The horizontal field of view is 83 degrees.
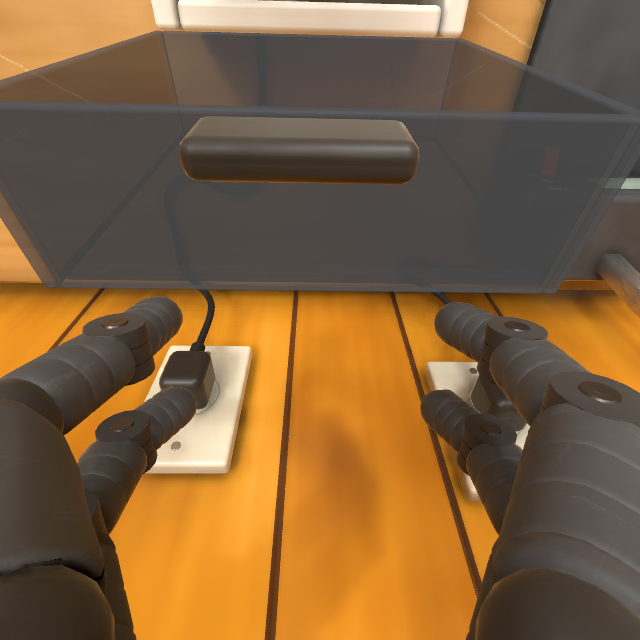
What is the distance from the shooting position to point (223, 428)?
9.00 inches

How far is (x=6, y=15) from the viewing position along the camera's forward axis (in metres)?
0.225

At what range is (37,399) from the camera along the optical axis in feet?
0.235

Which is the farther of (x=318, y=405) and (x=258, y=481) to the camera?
(x=318, y=405)

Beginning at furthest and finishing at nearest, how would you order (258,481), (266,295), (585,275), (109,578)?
(266,295)
(585,275)
(258,481)
(109,578)

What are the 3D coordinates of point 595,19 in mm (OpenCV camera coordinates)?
(170, -186, 221)

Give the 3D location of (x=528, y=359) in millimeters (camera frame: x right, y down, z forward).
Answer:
(52, 10, 88)

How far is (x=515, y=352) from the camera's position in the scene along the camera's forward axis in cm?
9.3

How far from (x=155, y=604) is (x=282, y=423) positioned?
0.370ft

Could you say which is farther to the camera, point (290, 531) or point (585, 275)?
point (585, 275)

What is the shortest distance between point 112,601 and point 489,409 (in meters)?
0.207

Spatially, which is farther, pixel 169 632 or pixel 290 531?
pixel 290 531

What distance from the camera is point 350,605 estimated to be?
0.553ft

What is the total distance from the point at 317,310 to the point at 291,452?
6.00 inches

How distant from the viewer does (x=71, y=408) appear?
3.07 inches

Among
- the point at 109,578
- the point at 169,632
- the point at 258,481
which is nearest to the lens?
the point at 109,578

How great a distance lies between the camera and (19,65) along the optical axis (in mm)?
241

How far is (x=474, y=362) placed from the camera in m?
0.280

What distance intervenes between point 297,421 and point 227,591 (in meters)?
0.101

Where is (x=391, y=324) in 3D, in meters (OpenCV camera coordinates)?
(0.067, 0.004, 0.334)

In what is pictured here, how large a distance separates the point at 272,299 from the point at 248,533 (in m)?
0.217

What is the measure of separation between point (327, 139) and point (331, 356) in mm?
244

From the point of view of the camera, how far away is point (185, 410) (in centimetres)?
13.3
